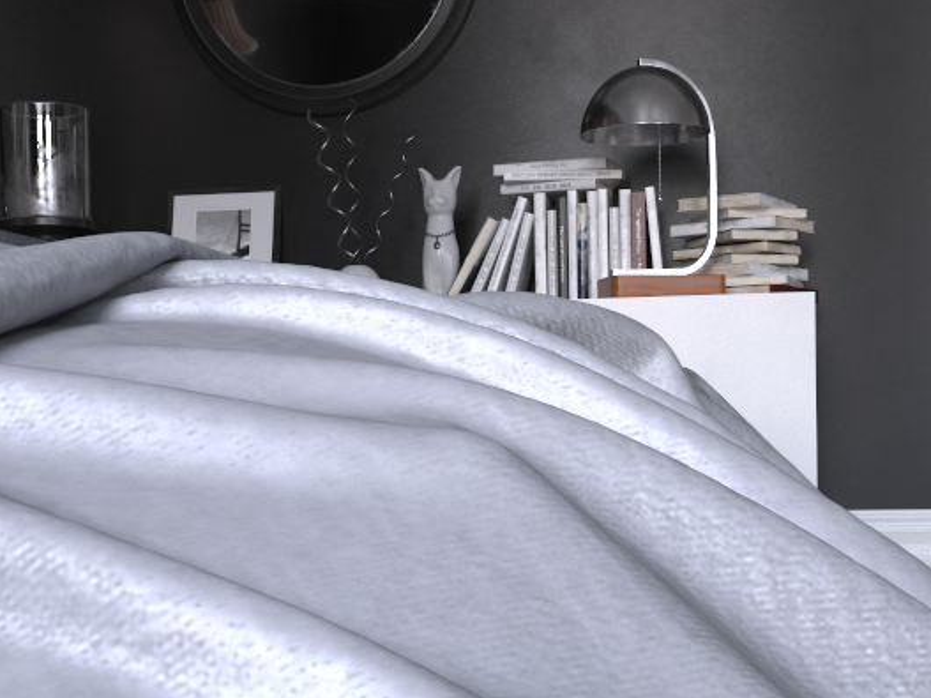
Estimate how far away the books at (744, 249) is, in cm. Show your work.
Endpoints: (672, 251), (800, 247)
True size ≈ 34.0 cm
Size in pixels = √((800 - 672)² + (251 - 247)²) = 128 px
Focal length ≈ 1570 px
Depth = focal length · true size / size in pixels = 1570 · 34.0 / 128 = 417.0 cm
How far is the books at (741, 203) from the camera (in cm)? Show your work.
Endpoints: (678, 203), (796, 205)
True size ≈ 31.0 cm
Size in pixels = √((796 - 678)² + (205 - 203)²) = 118 px
Depth = focal length · true size / size in pixels = 1570 · 31.0 / 118 = 412.5 cm
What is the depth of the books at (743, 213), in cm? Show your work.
Endpoints: (679, 212), (807, 211)
True size ≈ 33.9 cm
Size in pixels = √((807 - 679)² + (212 - 211)²) = 128 px
Depth = focal length · true size / size in pixels = 1570 · 33.9 / 128 = 415.8 cm
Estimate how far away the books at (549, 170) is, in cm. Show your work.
Endpoints: (492, 172), (619, 167)
True size ≈ 34.1 cm
Size in pixels = √((619 - 492)² + (172 - 167)²) = 127 px
Depth = focal length · true size / size in pixels = 1570 · 34.1 / 127 = 421.6 cm
